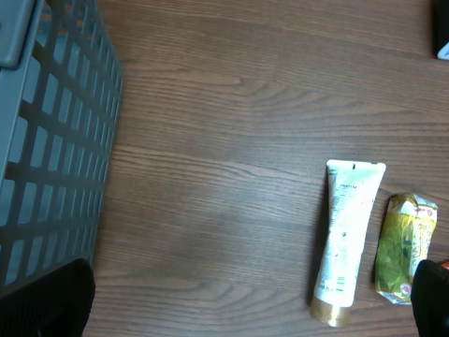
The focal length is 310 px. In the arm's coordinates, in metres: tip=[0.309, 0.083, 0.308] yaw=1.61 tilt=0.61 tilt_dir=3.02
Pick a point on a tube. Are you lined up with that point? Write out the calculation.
Tube: at (354, 176)
Going straight down, the gripper lands at: (220, 228)
Error right in the picture: about 0.170 m
Error up in the picture: about 0.068 m
Picture right, in the arm's axes = (cos(yaw), sin(yaw)) = (cos(1.61), sin(1.61)) = (-0.039, 0.999)
Picture up, in the arm's axes = (-sin(yaw), cos(yaw)) = (-0.999, -0.039)
Move = error right * picture right + error up * picture up = 0.170 * (-0.039, 0.999) + 0.068 * (-0.999, -0.039) = (-0.075, 0.167) m
Target = tip + move = (0.309, 0.083) + (-0.075, 0.167) = (0.234, 0.250) m
Distance to move = sqrt((-0.075)^2 + 0.167^2) = 0.183 m
Lined up (within 0.02 m)? 0.183 >= 0.02, so no
